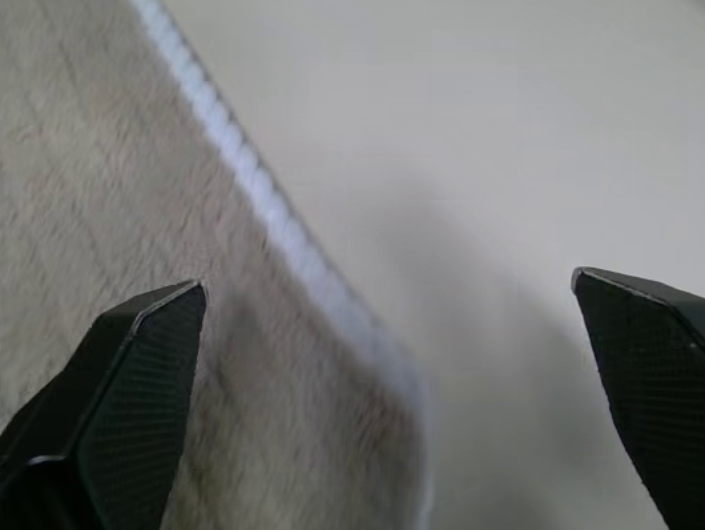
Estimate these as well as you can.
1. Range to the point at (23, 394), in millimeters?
100 mm
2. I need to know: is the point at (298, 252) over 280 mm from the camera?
nope
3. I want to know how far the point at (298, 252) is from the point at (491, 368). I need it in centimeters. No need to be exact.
5 cm
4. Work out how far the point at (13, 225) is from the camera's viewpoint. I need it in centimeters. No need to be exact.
12 cm
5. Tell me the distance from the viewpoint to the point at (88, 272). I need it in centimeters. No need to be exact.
12 cm
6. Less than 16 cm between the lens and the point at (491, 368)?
yep
